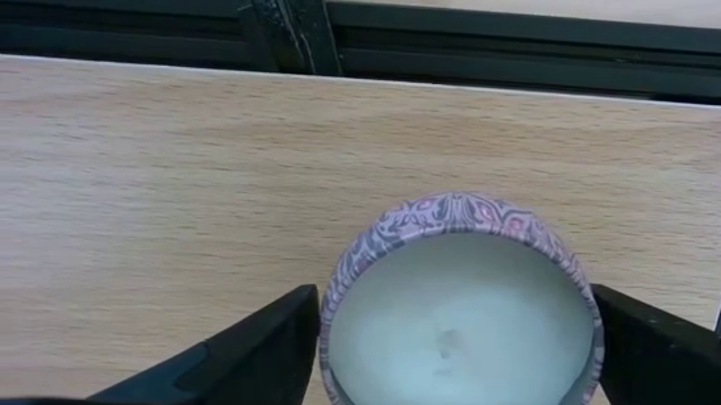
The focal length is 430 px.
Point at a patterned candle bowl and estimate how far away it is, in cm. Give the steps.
Location: (463, 349)
Endpoints: (321, 332), (601, 332)
Size in pixels = 601 - 321 = 280 px
Real size ~ 5.9 cm
Depth = focal length * real size / size in pixels = 430 * 5.9 / 280 = 9.1 cm
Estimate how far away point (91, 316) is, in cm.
12.8
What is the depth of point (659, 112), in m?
0.112
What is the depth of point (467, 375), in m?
0.095
